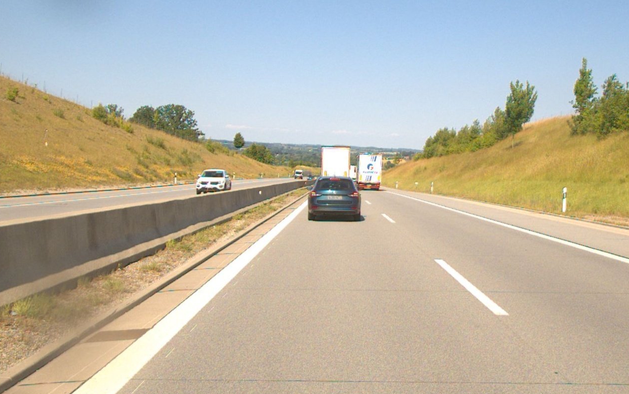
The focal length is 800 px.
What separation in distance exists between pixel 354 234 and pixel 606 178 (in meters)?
23.3

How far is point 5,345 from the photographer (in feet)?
23.2

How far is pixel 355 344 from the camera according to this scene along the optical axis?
24.0 ft

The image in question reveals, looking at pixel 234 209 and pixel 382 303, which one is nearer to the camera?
pixel 382 303

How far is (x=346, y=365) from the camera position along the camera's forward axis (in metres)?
6.63

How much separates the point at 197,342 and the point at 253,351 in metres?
0.73

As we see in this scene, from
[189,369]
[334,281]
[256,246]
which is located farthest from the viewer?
[256,246]

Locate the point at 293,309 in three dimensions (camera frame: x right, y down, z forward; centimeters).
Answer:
(-24, 123, 934)

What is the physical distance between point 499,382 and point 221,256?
1009 centimetres

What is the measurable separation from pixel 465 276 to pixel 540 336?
15.0 feet

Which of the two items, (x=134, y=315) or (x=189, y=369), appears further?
(x=134, y=315)

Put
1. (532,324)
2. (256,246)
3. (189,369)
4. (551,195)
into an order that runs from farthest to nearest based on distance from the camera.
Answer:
(551,195) → (256,246) → (532,324) → (189,369)

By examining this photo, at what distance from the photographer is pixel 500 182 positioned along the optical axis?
62331mm

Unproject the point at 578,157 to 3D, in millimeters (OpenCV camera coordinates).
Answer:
(16946, -2428, 50781)

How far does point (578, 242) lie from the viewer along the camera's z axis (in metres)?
19.1

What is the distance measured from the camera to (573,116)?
70.2 meters

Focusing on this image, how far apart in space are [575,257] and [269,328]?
30.6ft

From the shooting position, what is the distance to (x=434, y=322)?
8450mm

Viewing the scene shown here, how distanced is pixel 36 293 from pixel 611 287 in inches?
299

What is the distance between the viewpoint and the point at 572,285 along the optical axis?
37.6 ft

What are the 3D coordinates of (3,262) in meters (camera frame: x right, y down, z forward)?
(-3.21, 0.64, 8.53)

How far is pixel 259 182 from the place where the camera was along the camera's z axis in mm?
35895

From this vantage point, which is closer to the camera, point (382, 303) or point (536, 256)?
point (382, 303)
